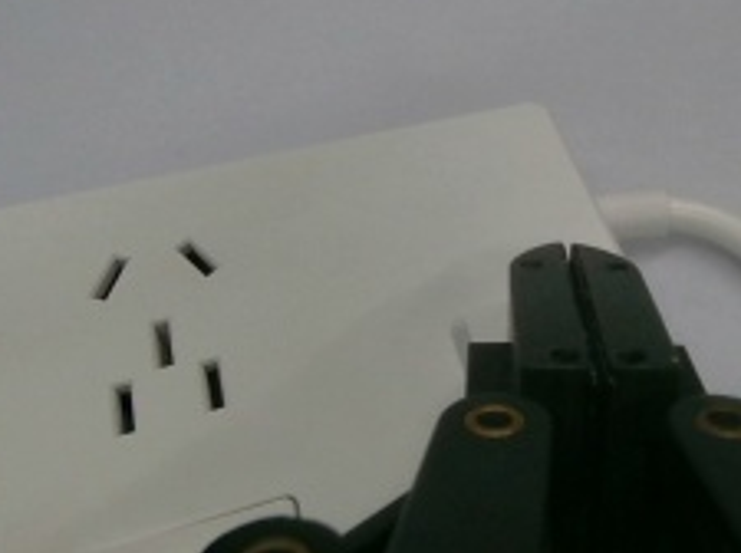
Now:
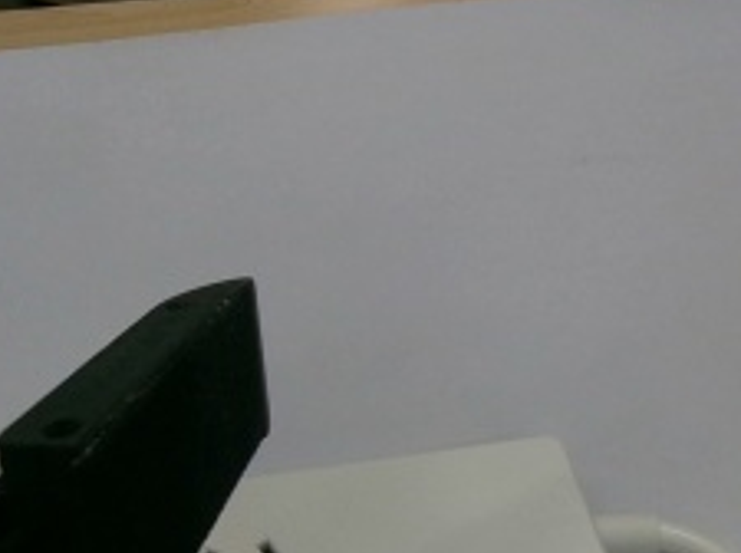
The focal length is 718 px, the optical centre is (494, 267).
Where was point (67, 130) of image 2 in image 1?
out of view
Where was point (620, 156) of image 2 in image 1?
out of view
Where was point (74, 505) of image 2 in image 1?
on the gripper
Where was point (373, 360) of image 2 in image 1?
[314, 53]
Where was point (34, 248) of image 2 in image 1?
out of view
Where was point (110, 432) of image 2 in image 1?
on the gripper
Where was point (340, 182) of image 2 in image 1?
out of view
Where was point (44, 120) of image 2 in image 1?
out of view
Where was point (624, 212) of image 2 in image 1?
out of view
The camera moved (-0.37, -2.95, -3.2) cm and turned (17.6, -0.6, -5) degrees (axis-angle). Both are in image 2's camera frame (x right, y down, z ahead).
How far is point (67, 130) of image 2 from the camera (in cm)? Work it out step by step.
In image 1: out of view, so can't triangulate
Depth ≈ 29.8 cm
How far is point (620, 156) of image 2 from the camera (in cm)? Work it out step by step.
In image 1: out of view, so can't triangulate
Depth ≈ 32.9 cm
